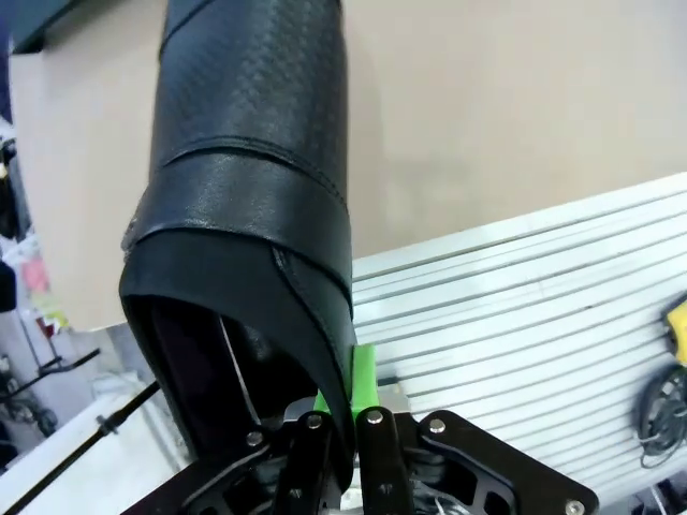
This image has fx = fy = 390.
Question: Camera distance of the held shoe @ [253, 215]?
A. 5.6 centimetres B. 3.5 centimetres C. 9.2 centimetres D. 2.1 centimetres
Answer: C.

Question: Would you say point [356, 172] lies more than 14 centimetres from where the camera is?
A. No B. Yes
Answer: B.

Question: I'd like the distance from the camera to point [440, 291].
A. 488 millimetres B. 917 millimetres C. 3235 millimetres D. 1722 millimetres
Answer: A.

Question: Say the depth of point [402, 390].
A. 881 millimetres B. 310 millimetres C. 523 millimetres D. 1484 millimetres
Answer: C.

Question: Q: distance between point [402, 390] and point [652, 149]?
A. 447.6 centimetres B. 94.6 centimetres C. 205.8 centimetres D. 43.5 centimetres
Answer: D.

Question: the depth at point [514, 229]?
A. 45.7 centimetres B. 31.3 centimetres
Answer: A.

